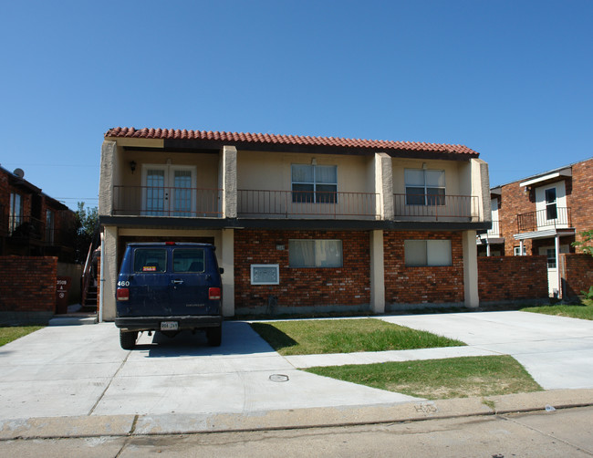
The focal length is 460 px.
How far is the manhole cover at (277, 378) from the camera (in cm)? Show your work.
Endpoints: (268, 378), (289, 378)
True size ≈ 30.1 cm
Size in the image = 289 - 268 = 21 px
Distance = focal length × true size / size in the image = 460 × 30.1 / 21 = 659.3 cm
